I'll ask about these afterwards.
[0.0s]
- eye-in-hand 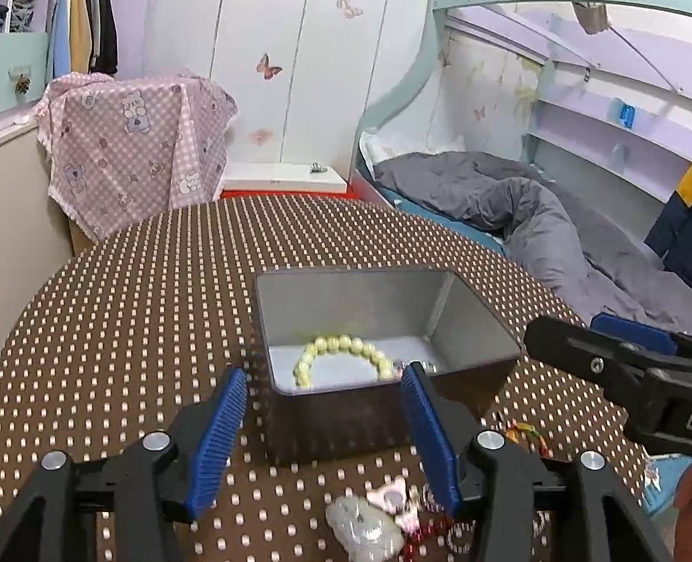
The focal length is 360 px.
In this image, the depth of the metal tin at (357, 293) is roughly 10 in.
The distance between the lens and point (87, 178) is 34 in.
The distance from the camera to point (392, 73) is 64 in.
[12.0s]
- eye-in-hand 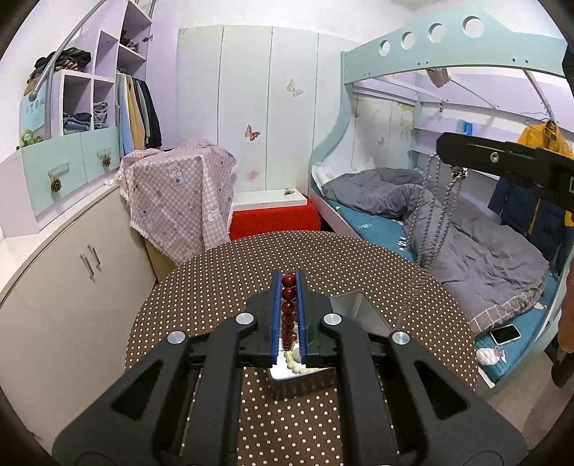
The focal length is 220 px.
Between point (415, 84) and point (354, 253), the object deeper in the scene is point (415, 84).
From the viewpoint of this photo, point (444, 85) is 53 in away.
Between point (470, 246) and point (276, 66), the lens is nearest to point (470, 246).
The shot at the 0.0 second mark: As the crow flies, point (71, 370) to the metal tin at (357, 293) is 8 in.
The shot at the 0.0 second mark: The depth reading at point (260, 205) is 18 in.
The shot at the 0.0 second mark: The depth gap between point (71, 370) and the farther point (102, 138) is 25 in.
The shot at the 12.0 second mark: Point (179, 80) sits 51 in from the camera.
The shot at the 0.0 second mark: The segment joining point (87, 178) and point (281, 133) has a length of 40 in.
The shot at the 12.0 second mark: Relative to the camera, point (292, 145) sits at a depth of 69 in.
